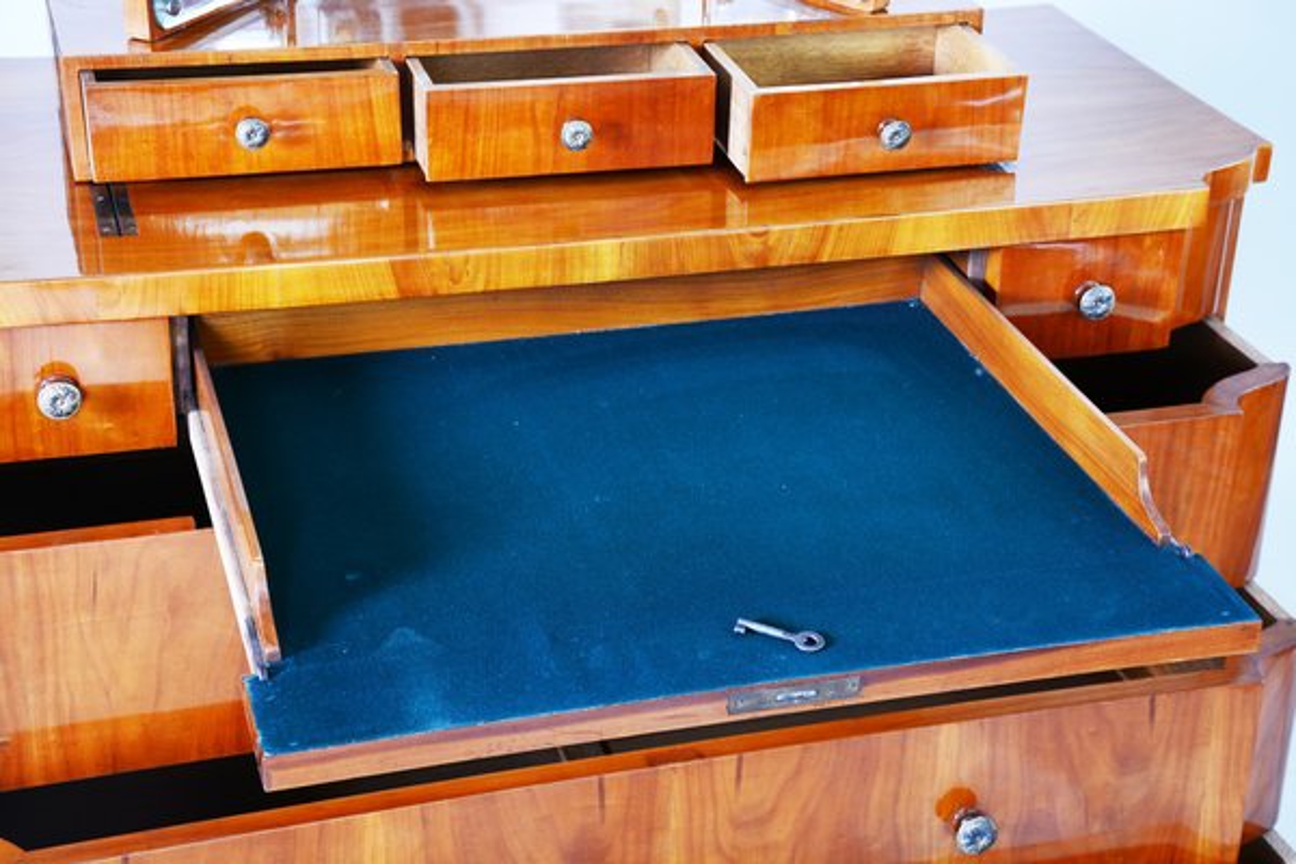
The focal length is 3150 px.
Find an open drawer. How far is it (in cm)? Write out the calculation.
Pixel: (675, 530)
Edges: (225, 556), (1150, 513)
Span in the image = √((1150 − 225)² + (556 − 513)²) = 926 px
True span ≈ 55.8 cm
Distance = focal length × true span / span in the image = 3150 × 55.8 / 926 = 189.8 cm
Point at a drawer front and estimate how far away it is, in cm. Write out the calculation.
Pixel: (243, 122)
Edges: (87, 128), (398, 113)
Span in the image = √((398 − 87)² + (128 − 113)²) = 311 px
True span ≈ 19.9 cm
Distance = focal length × true span / span in the image = 3150 × 19.9 / 311 = 201.6 cm
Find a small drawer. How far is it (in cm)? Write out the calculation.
Pixel: (865, 102)
Edges: (722, 104), (1024, 100)
Span in the image = √((1024 − 722)² + (104 − 100)²) = 302 px
True span ≈ 20.1 cm
Distance = focal length × true span / span in the image = 3150 × 20.1 / 302 = 209.7 cm
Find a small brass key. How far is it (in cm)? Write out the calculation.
Pixel: (780, 633)
Edges: (735, 625), (824, 644)
Span in the image = √((824 − 735)² + (644 − 625)²) = 91 px
True span ≈ 5.2 cm
Distance = focal length × true span / span in the image = 3150 × 5.2 / 91 = 180.0 cm
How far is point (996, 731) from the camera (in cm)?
188.2
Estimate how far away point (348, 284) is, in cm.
195.6
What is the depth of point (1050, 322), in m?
2.143
